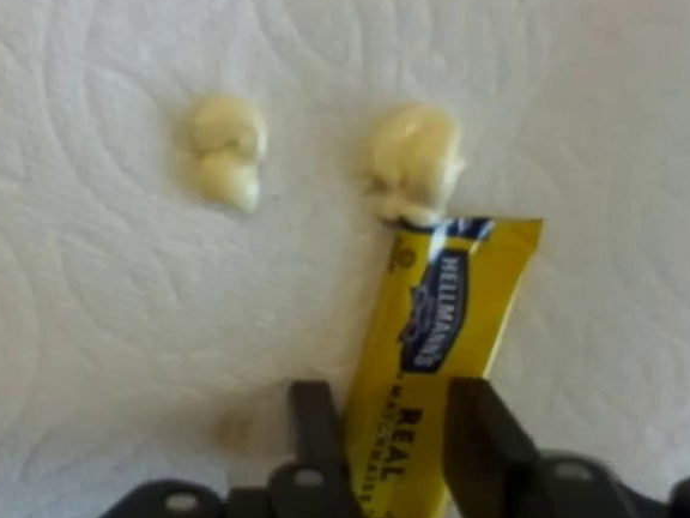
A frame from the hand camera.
(1) How far is the spot at pixel <285, 169> from the spot at pixel <16, 393>? (in millimetres)
Solution: 61 millimeters
(2) depth of the smaller blob
(in millimetres)
Solution: 130 millimeters
(3) Tell me how far into the scene the pale blob @ <415, 157> sits, measured from the camera. (in millimetres)
Solution: 136 millimeters
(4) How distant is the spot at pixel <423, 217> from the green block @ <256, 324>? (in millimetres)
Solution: I can't answer that: there isn't a green block in the photo.
